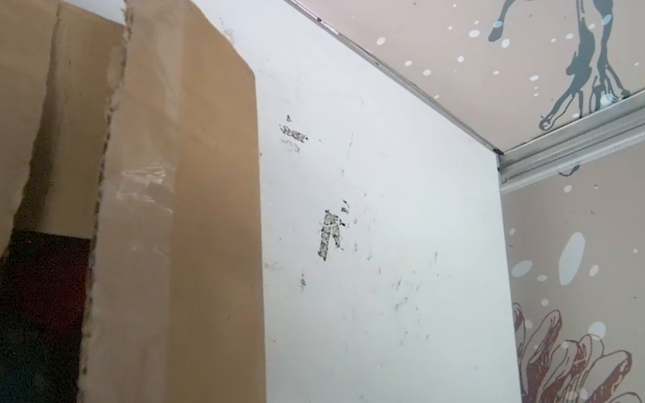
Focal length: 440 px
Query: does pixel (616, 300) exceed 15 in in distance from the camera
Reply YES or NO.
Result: YES
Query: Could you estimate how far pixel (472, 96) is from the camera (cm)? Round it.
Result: 62
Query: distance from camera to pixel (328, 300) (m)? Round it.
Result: 0.37
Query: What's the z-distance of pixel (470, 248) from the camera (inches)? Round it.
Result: 21
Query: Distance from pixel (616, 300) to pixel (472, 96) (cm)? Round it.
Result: 28
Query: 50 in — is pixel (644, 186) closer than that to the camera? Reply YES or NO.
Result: YES
